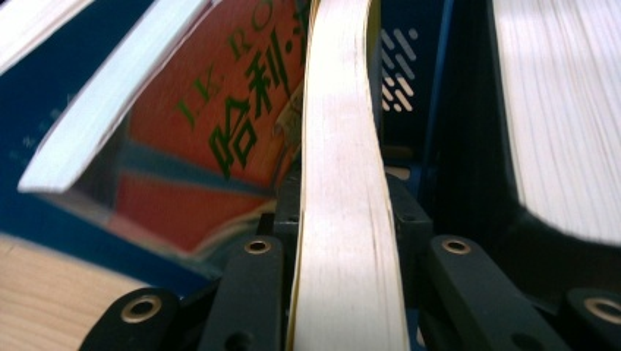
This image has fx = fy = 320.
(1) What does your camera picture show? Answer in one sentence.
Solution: A thick book stands page edges up between my black gripper fingers, with a red-covered book leaning to its left and another book to its right.
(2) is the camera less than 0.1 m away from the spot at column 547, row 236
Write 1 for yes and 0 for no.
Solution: 1
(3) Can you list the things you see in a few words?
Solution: books, black gripper fingers, blue slotted holder, light wooden surface
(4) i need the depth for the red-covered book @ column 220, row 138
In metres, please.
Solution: approximately 0.098 m
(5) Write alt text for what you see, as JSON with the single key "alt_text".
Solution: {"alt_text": "Close-up from a gripper camera of several books seen page edges up, one with a red cover bearing green Chinese characters, near a blue slotted holder."}
